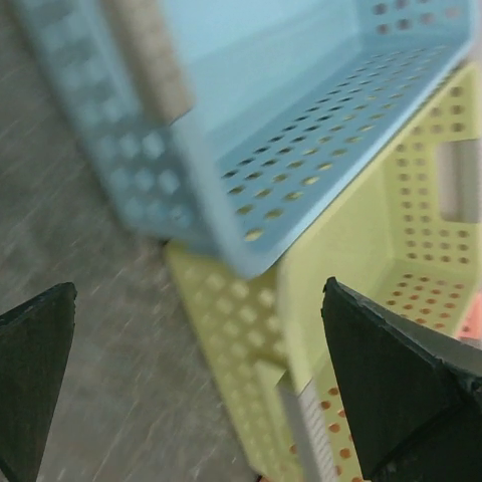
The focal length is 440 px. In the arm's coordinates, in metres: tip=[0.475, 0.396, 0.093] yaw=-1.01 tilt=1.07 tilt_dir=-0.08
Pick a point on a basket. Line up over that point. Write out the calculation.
Basket: at (235, 115)
Spot straight below the gripper: (81, 267)
Gap right in the picture ≈ 0.099 m
Gap up in the picture ≈ 0.079 m
Picture right, in the arm's axes = (cos(yaw), sin(yaw)) = (cos(-1.01), sin(-1.01)) = (0.532, -0.847)
Picture up, in the arm's axes = (-sin(yaw), cos(yaw)) = (0.847, 0.532)
Move = gap right × picture right + gap up × picture up = 0.099 × (0.532, -0.847) + 0.079 × (0.847, 0.532) = (0.120, -0.042) m
Target = tip + move = (0.475, 0.396) + (0.120, -0.042) = (0.595, 0.354) m
Distance to move = √(0.120² + (-0.042)²) = 0.127 m
Lined up before the move (within 0.02 m)? 0.127 ≥ 0.02, so no
